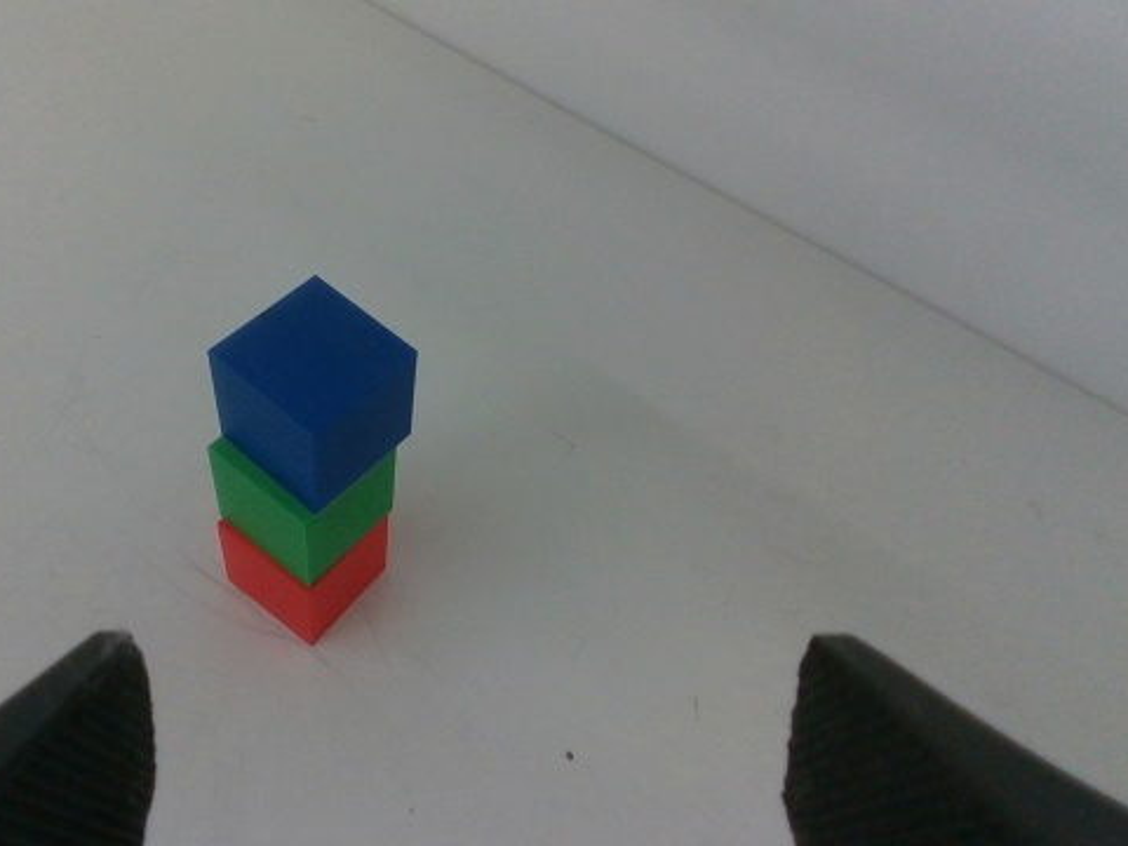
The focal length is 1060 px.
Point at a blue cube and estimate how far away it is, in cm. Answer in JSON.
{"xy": [313, 367], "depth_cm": 34.8}
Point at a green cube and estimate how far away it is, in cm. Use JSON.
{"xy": [304, 539], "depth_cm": 38.2}
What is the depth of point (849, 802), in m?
0.105
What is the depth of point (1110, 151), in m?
0.503
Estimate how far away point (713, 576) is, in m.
0.494
